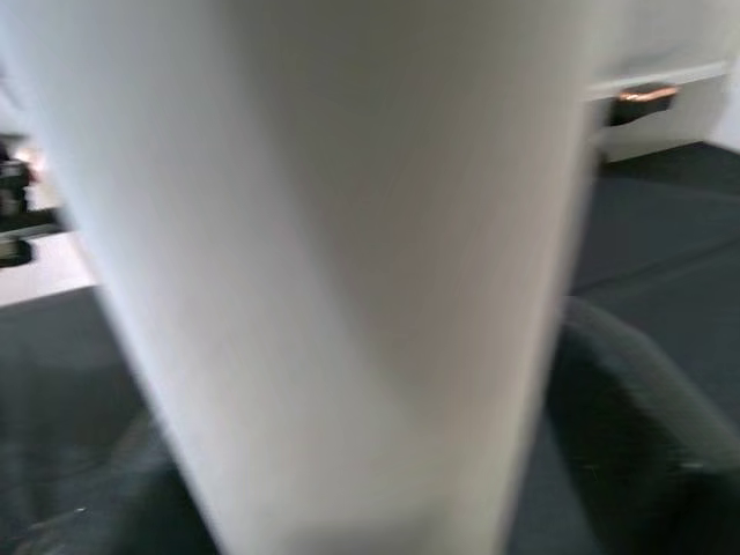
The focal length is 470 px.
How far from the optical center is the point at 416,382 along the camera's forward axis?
0.062 metres

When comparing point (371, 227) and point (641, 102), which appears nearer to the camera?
point (371, 227)

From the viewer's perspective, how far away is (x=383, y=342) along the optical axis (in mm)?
58

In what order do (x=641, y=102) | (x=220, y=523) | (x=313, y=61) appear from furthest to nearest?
(x=641, y=102) > (x=220, y=523) > (x=313, y=61)

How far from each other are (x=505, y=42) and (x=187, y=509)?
0.215ft

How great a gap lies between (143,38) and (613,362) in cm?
6.9

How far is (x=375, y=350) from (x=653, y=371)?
0.039 meters

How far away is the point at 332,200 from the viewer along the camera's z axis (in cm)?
4.9

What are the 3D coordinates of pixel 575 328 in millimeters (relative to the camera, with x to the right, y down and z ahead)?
(31, 8, 72)

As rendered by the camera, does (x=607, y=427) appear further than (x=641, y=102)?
No

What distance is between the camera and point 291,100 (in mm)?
46

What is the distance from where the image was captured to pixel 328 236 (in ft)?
0.166

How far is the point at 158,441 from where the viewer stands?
6.2cm

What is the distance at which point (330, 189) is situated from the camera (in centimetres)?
4.9

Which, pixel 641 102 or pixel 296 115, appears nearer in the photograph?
pixel 296 115

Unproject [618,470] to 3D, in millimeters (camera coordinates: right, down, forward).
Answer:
(34, 27, 64)

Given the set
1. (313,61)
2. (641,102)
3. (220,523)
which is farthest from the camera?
(641,102)

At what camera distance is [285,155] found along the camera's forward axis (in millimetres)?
48

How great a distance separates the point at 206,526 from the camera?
0.064 meters

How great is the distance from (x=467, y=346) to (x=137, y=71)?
0.160ft

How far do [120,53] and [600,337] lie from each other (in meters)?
0.070

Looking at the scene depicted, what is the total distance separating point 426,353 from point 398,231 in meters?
0.018

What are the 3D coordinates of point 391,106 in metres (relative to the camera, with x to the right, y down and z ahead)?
(0.002, -0.016, 0.045)
